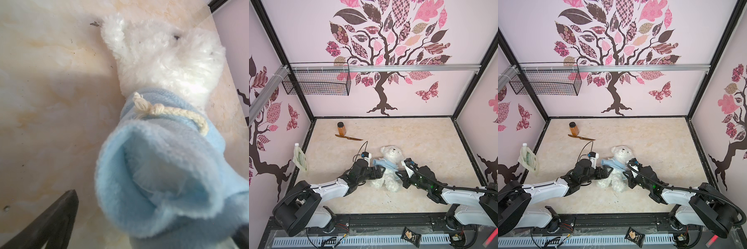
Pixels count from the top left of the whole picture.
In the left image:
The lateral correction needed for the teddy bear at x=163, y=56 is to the right.
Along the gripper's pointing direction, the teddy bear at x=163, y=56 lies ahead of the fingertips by 9.1 cm.
